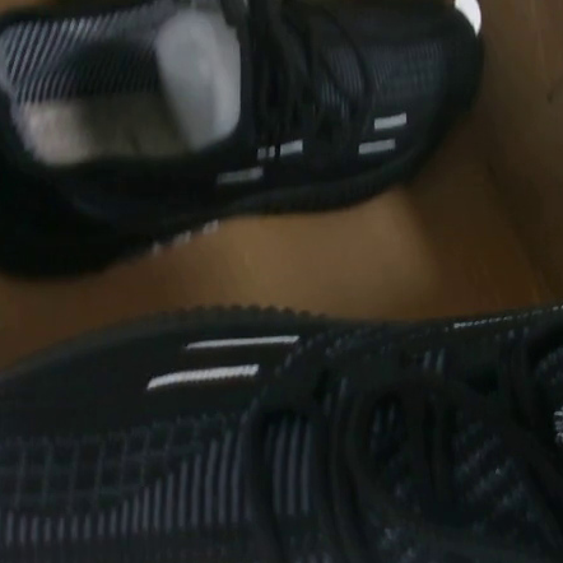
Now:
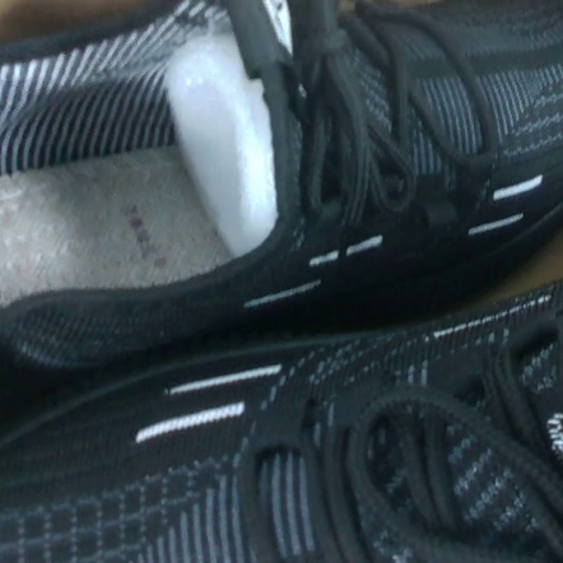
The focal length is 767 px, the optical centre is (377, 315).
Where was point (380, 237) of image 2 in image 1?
[301, 141]
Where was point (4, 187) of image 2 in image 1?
[45, 108]
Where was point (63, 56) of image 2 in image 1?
[100, 17]
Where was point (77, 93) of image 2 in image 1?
[101, 45]
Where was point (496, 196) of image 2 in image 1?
[376, 126]
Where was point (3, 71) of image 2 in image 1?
[64, 24]
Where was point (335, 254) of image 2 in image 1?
[273, 148]
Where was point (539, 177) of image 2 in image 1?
[404, 116]
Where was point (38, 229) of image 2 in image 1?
[67, 139]
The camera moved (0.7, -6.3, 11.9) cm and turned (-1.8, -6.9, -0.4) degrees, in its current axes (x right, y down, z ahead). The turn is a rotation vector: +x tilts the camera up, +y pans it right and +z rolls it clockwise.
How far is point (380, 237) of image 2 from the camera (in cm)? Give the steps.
Same point in image 1: (301, 141)
Lens distortion: small
With the camera's turn undone = (301, 141) rotated by (1.8, 6.9, 0.4) degrees = (395, 116)
Shift in y = 116 - 237 = -121 px
Pixels from centre = 116 - 315 = -199 px
Depth = (focal length · move down - pixels from centre · move ahead) / shift = (767 · (-6.3) - (-199) · 11.9) / (-121) = (-4832.1 - (-2368.1)) / (-121) = -2464 / (-121) = 20.4 cm
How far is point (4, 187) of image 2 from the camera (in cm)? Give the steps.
Same point in image 1: (45, 108)
Lens distortion: small
With the camera's turn undone = (45, 108) rotated by (1.8, 6.9, 0.4) degrees = (149, 89)
Shift in x = 149 - 4 = 145 px
Pixels from centre = 149 - 377 = -228 px
Depth = (focal length · move right - pixels from centre · move ahead) / shift = (767 · 0.7 - (-228) · 11.9) / 145 = (536.9 - (-2713.2)) / 145 = 3250.1 / 145 = 22.4 cm
